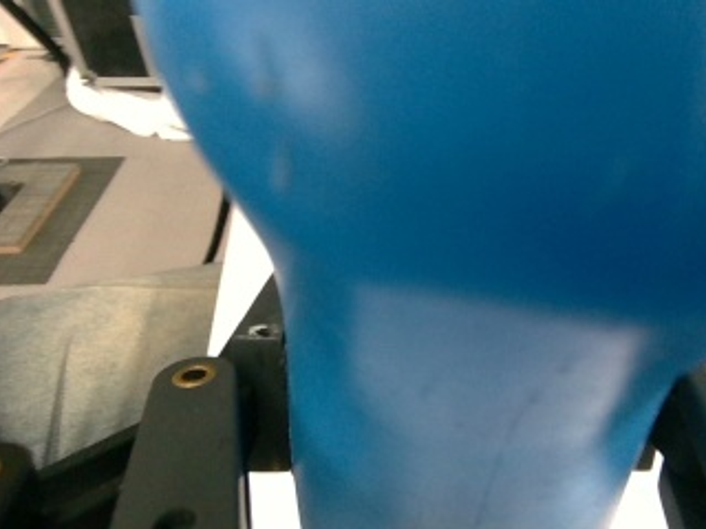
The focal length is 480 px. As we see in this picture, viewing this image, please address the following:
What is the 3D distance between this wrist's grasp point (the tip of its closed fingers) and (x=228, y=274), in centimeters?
21.8

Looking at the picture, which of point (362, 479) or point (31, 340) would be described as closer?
point (362, 479)

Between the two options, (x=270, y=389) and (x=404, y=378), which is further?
(x=270, y=389)

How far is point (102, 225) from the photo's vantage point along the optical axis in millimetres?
1441

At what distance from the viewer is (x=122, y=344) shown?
16.26 inches

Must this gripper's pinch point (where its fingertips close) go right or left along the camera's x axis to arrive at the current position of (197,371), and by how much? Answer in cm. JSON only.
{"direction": "left", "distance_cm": 4.3}

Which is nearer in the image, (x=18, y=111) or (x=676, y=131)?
(x=676, y=131)

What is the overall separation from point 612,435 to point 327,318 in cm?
4.5

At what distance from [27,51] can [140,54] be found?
3.439 feet

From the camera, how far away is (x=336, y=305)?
2.34 inches

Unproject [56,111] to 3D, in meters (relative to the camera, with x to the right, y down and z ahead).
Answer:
(-1.178, -0.612, 1.989)

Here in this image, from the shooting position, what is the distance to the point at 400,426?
68 mm

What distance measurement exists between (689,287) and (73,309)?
46.4 centimetres

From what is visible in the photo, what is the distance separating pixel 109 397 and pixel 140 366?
0.032 metres

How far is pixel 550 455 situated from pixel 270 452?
47 mm

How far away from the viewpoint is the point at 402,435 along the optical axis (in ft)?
0.225

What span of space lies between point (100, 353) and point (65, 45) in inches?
82.27

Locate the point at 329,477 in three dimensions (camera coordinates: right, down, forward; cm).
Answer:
(-0.4, 3.6, 8.0)

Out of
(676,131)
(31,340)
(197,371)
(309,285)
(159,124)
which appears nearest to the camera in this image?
(676,131)

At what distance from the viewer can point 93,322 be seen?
41.6 centimetres

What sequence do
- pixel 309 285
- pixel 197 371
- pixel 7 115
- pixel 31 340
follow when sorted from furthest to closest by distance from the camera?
pixel 7 115 > pixel 31 340 > pixel 197 371 > pixel 309 285

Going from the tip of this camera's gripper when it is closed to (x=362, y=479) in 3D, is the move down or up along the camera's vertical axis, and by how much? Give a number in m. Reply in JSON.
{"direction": "down", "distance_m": 0.028}

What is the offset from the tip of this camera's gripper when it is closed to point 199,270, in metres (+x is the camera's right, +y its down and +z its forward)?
(-0.168, -0.001, 0.377)

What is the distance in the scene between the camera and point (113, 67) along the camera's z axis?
189.1 centimetres

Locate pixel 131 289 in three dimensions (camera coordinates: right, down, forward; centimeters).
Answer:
(-19.8, 2.3, 44.4)

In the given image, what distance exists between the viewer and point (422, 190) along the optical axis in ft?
0.150

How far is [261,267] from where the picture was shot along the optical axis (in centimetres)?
31.2
